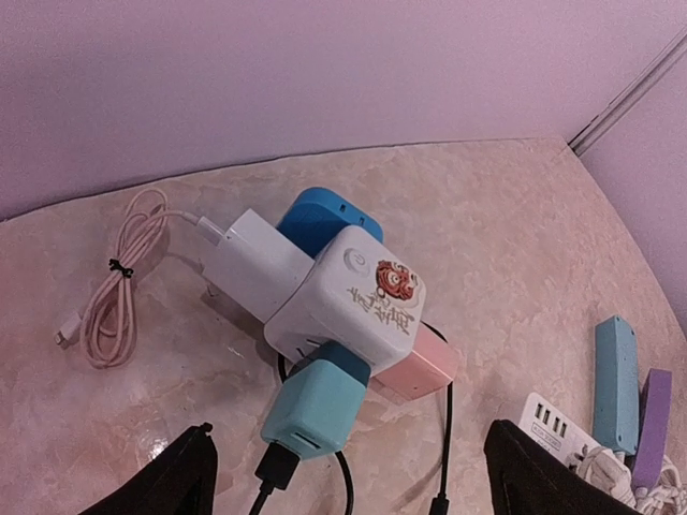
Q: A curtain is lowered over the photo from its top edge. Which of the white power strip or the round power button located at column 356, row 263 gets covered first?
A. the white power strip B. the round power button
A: B
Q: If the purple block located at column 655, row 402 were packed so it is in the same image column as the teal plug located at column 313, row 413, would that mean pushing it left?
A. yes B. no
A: A
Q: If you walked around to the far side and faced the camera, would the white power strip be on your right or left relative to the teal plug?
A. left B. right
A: A
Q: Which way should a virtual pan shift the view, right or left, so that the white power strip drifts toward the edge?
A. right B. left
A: B
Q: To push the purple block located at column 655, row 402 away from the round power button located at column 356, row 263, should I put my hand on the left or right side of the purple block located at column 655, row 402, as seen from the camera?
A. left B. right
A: A
